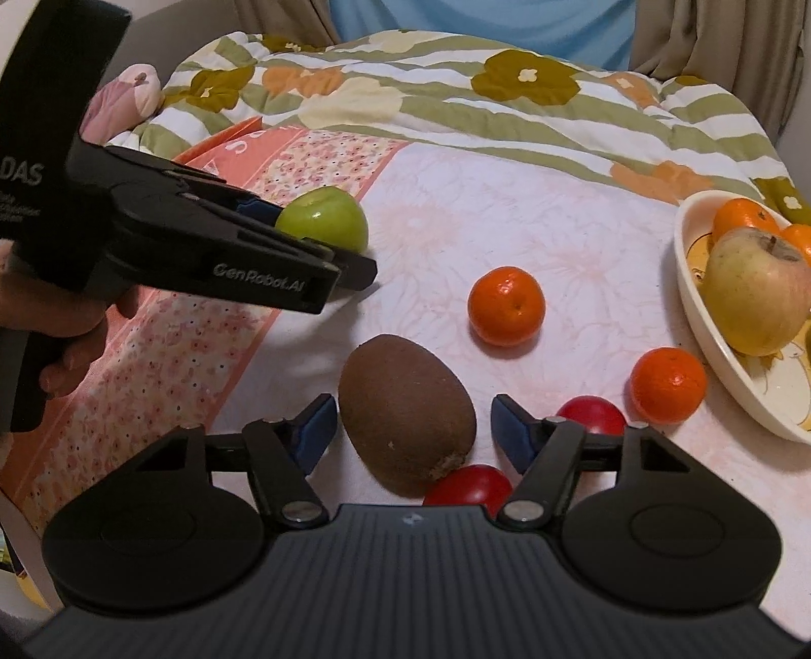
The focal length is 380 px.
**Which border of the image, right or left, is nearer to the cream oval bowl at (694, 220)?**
Right

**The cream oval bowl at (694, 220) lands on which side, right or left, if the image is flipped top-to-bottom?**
Right

